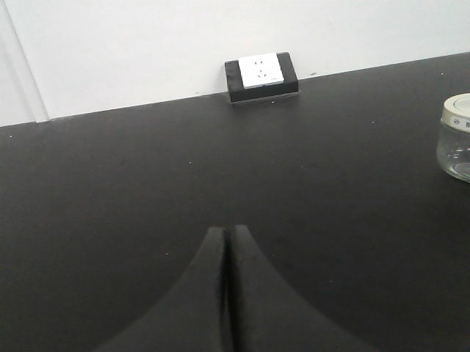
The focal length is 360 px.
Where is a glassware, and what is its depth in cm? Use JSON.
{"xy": [457, 139], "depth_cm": 38.0}
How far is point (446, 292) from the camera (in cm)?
27.4
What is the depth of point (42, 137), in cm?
72.9
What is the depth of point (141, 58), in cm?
79.8
